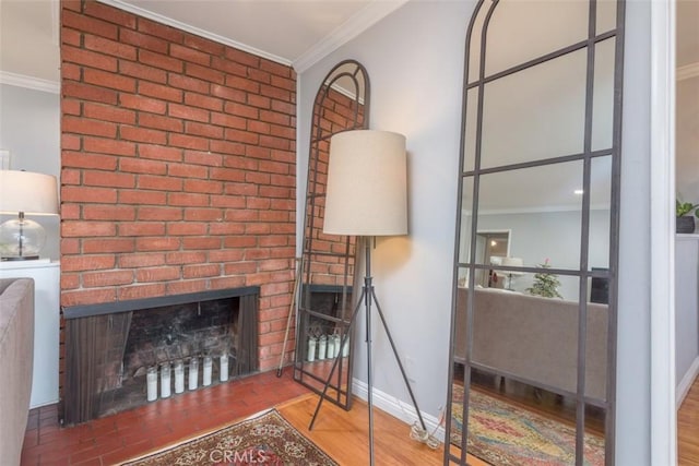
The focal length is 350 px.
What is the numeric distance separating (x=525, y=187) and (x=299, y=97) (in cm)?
208

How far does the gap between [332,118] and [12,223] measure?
2.16 m

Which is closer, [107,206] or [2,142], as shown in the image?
[107,206]

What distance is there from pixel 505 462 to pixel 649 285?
3.17 feet

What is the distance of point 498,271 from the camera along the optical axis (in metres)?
1.55

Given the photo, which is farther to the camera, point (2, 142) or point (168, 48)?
point (2, 142)

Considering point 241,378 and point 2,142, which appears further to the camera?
point 2,142

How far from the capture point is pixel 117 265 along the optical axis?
2.16m

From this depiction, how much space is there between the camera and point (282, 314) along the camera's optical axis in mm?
2865

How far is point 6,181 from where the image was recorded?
197 centimetres

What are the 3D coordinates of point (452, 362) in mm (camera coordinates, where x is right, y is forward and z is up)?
(492, 1654, -620)

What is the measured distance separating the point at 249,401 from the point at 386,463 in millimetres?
1031

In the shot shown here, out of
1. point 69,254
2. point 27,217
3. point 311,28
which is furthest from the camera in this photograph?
point 27,217

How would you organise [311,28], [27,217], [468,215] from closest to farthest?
[468,215] < [311,28] < [27,217]

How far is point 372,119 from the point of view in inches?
89.0

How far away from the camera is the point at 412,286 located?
6.56 ft

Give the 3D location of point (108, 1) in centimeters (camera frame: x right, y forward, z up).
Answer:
(-146, 210, 140)

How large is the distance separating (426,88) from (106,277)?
2.21 meters

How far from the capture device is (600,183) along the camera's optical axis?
1.29 metres

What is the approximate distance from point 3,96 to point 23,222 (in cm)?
193

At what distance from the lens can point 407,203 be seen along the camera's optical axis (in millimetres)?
2020

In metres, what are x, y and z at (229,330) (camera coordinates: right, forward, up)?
(-0.94, 2.74, -0.77)

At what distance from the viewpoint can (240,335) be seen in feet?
8.74
